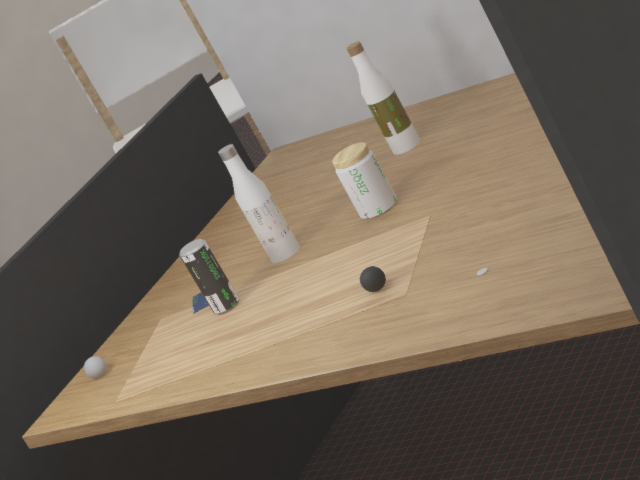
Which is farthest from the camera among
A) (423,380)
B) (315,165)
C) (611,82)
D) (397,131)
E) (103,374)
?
(423,380)

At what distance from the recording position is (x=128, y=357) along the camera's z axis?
10.184 ft

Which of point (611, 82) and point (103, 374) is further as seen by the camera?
point (103, 374)

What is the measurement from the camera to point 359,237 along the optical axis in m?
3.06

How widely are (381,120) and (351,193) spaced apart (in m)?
0.28

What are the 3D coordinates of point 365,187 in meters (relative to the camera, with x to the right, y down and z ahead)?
(0.082, -0.094, 3.077)

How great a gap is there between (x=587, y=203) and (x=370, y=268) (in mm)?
607

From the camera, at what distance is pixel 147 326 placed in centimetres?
319.7

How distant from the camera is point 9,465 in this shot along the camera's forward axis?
3.10 metres

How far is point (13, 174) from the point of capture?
21.151 ft

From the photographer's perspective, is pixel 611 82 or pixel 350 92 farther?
pixel 350 92

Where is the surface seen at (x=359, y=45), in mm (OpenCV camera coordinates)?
(76, -373, 3284)

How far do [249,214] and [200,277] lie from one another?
168 millimetres

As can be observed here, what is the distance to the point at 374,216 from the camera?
309.9cm

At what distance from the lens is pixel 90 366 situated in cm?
306.4

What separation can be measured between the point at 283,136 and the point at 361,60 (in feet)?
1.71

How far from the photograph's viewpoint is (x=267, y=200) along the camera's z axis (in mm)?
3117
